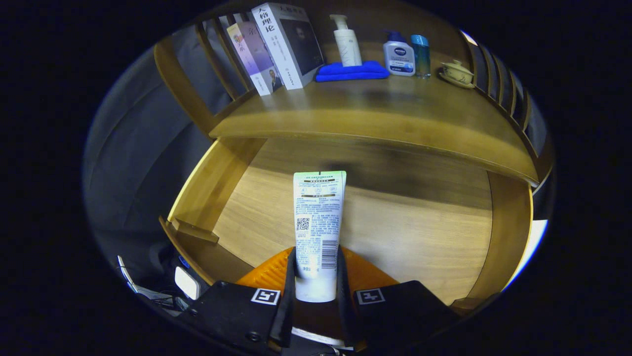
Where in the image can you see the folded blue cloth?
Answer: column 351, row 71
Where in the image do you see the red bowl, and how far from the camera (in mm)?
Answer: No red bowl in view, so I can't say.
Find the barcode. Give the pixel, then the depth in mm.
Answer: column 329, row 254, 116 mm
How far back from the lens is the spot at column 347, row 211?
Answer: 232 mm
